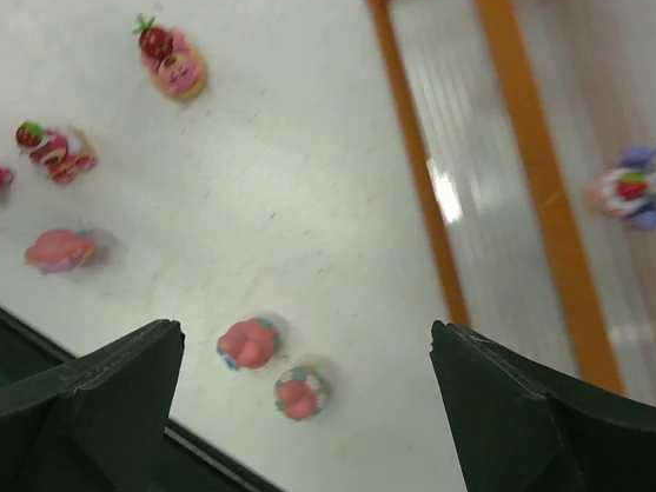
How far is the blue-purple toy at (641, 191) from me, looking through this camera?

Around 0.241 meters

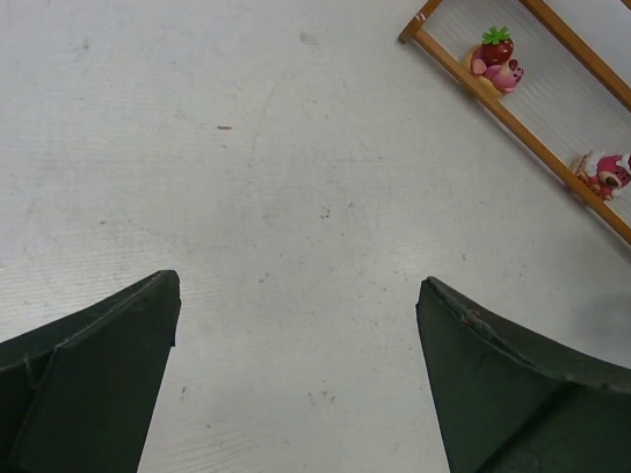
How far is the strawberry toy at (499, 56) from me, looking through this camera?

Around 0.445 meters

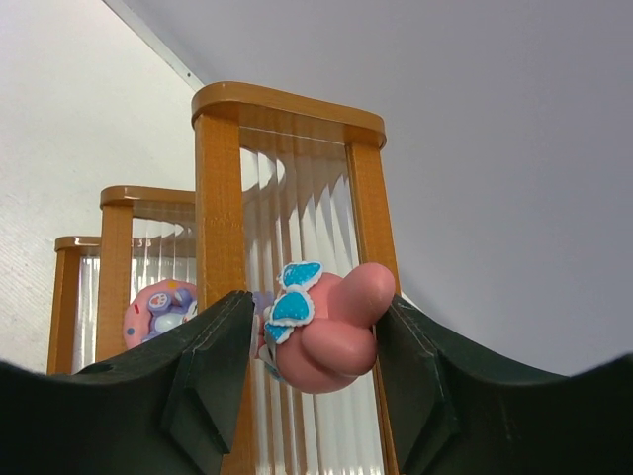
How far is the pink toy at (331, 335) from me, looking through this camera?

Around 0.120 meters

